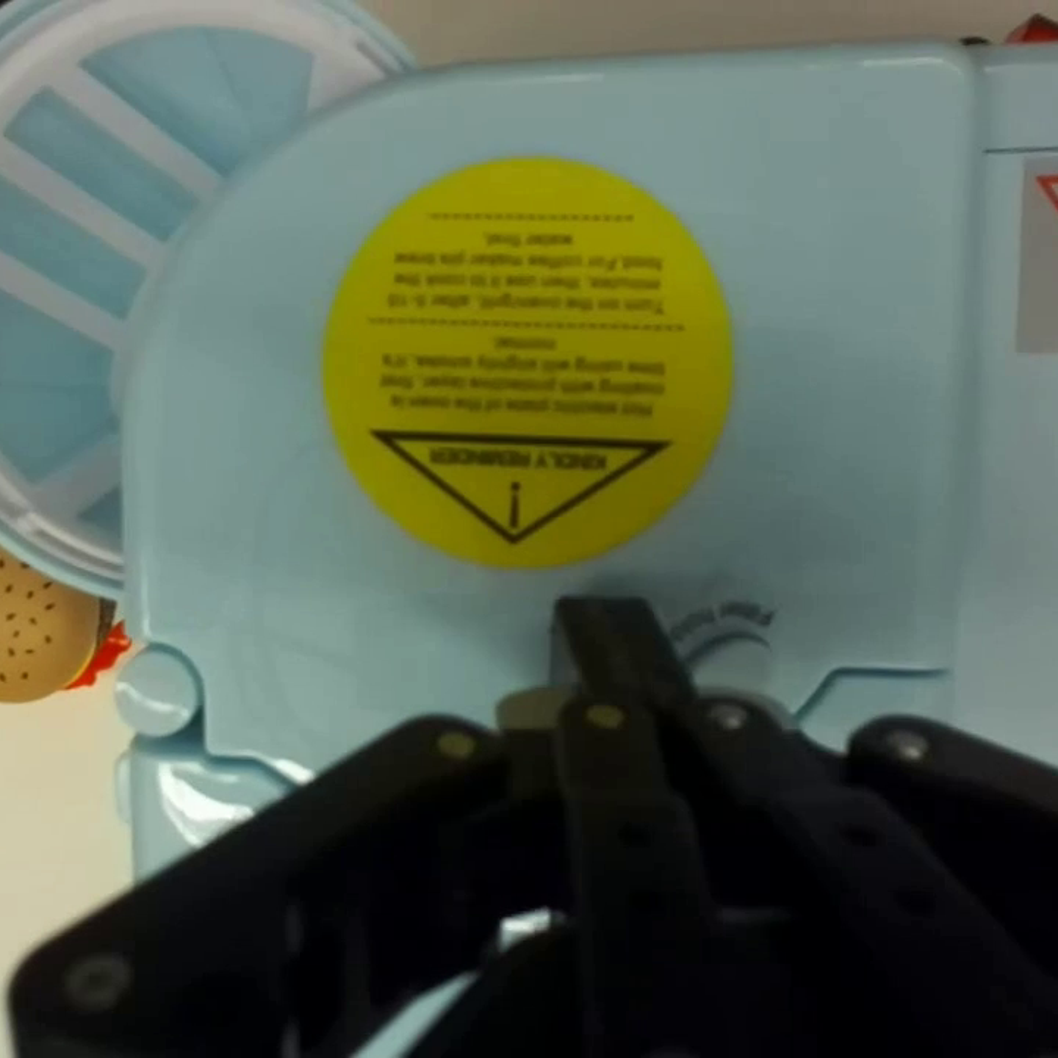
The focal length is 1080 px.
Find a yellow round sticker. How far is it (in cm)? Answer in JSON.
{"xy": [525, 362], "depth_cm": 17.3}
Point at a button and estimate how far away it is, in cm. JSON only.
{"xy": [729, 663], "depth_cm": 17.3}
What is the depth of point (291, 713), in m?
0.184
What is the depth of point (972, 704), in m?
0.176
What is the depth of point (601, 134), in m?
0.168
